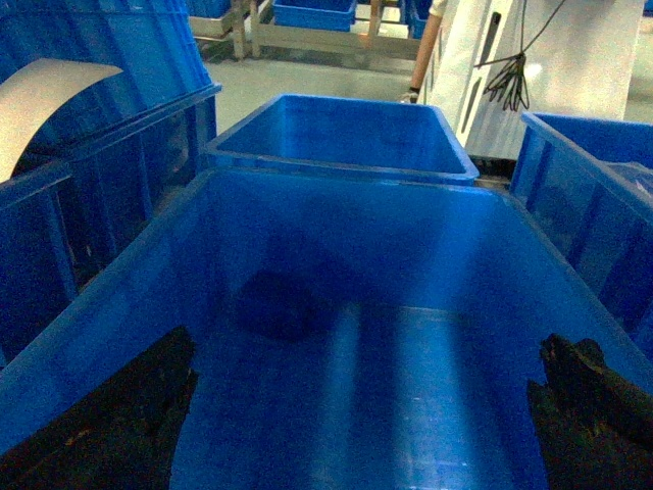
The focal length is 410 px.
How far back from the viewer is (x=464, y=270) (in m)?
0.468

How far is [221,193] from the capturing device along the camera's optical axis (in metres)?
0.432

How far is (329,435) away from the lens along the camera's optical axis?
355 mm

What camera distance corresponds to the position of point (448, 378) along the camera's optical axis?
41.2 cm

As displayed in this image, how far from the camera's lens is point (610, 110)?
1.002 m

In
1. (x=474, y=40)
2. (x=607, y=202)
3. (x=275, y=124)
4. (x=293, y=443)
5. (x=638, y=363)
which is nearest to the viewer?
(x=638, y=363)

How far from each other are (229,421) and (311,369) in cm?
9.2

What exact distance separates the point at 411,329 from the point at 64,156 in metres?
0.416

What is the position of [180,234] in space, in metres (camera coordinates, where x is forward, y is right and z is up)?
(0.344, -0.129, 0.017)

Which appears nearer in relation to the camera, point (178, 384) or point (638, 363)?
point (178, 384)

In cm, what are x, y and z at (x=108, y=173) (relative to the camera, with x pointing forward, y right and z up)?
(51.6, -28.3, 10.2)

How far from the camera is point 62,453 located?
0.062m

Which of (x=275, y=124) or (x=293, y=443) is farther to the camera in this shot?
(x=275, y=124)

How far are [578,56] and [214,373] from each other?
1058mm

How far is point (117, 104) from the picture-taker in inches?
20.74

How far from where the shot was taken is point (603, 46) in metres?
0.955

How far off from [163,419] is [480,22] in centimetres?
120.5

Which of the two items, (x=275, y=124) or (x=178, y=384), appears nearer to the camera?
(x=178, y=384)

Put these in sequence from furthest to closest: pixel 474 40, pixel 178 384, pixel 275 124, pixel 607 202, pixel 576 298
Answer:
pixel 474 40 → pixel 275 124 → pixel 607 202 → pixel 576 298 → pixel 178 384

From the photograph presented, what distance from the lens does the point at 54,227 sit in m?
0.420

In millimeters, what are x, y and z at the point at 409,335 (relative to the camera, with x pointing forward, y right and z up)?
(460, 82, -89)

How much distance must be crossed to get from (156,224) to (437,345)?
30.4 centimetres

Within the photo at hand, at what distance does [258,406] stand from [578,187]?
0.518 m
